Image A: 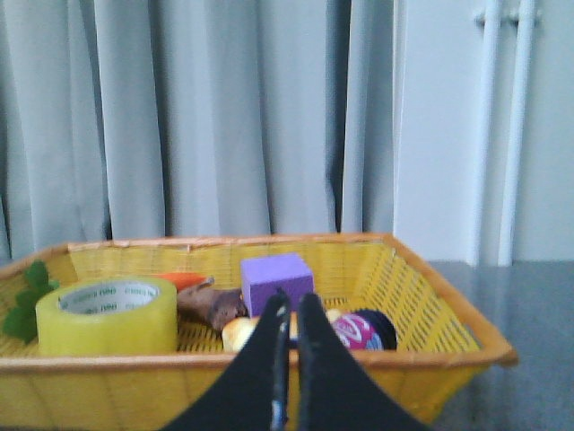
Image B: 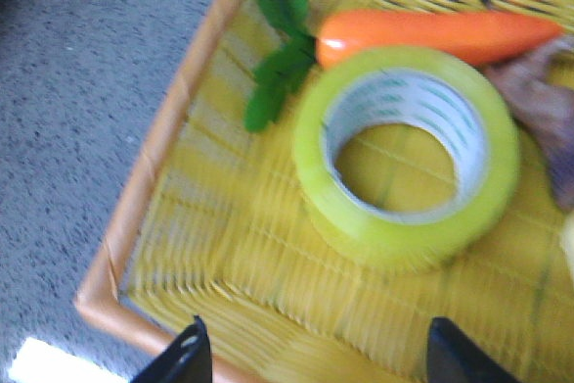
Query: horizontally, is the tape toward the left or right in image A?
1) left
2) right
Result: 1
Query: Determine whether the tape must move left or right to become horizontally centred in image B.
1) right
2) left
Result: 2
